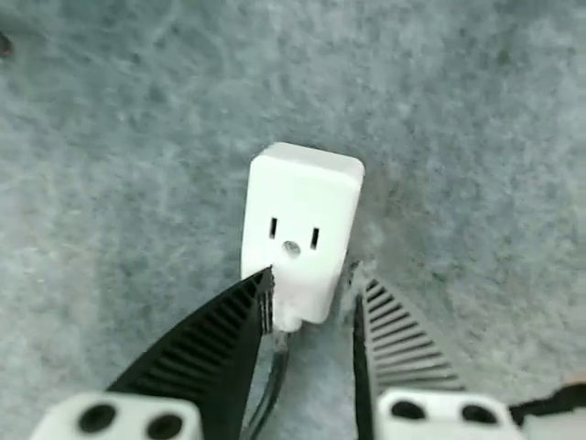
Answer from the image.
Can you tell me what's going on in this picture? A white electrical socket with a dark cord coming out of its lower end lies on a mottled grey surface. Two dark, ribbed gripper fingers reach in from the bottom of the view, one on each side of the cord end.
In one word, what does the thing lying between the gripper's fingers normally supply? Electricity
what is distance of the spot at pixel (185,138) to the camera 5.0 inches.
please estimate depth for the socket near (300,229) 4.6 inches.
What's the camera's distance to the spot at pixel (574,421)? 5.1 inches.
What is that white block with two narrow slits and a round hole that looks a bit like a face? It is an electrical outlet socket on the end of a cord.
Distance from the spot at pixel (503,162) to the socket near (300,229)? 2.4 inches.
